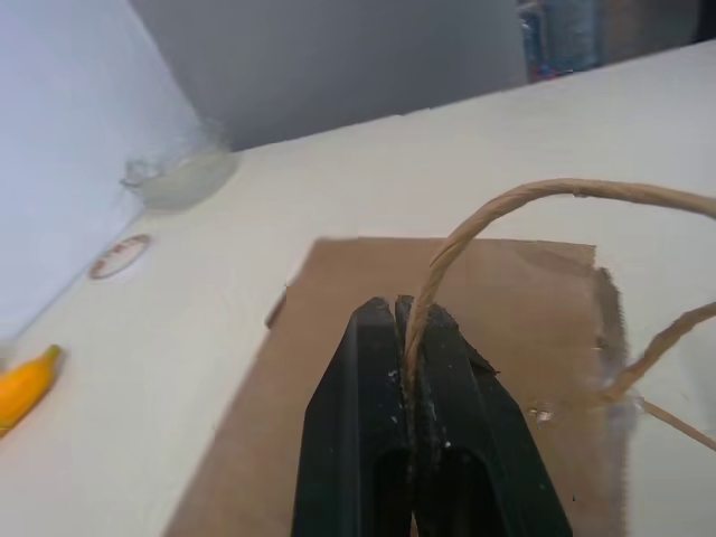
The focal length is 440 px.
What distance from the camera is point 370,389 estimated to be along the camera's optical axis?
0.064 m

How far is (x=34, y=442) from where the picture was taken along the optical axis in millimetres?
356

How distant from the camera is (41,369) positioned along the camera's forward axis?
1.308 feet

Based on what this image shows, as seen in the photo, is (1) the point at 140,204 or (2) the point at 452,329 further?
(1) the point at 140,204

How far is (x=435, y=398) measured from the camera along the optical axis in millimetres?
61

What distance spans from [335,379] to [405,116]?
0.535 metres

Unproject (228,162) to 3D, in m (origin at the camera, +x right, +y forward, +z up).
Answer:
(-0.188, 0.639, 0.159)

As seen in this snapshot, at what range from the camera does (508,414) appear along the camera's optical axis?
0.205 feet

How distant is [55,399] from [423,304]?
43.2 centimetres

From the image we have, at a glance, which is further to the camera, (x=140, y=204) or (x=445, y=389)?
(x=140, y=204)

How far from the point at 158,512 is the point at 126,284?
1.067 ft

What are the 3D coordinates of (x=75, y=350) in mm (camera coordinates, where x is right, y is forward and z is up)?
(-285, 440, -79)

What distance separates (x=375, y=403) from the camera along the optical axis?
0.202 ft

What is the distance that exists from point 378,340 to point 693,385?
6.76 inches

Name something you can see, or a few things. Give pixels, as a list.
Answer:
- thin tan twisted-paper handle (503, 207)

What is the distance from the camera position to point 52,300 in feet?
1.853

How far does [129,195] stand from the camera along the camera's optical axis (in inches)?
25.85
